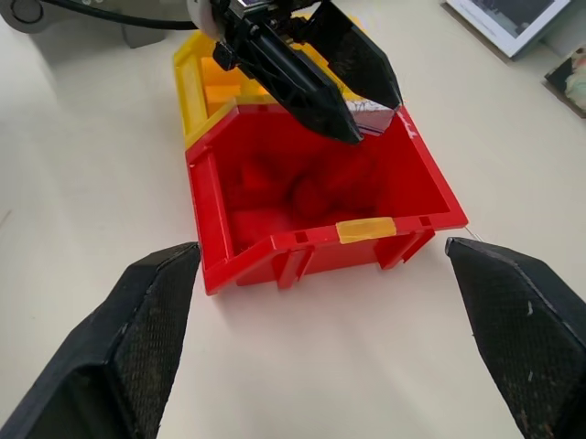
how much farther is the spot at (364,46) compared to the spot at (505,328)
Report lengths in centimetres. Just the number.
=> 12.9
Find the distance between the spot at (269,355) and the camera. Report lengths in centimetres. Just the number.
=> 24.8
Taking 40 centimeters as the threshold, is the spot at (310,354) beyond it from the camera?
=> No
Guess how far the spot at (354,201) is from the lens. Report lengths in centimetres. Just the number.
=> 29.6
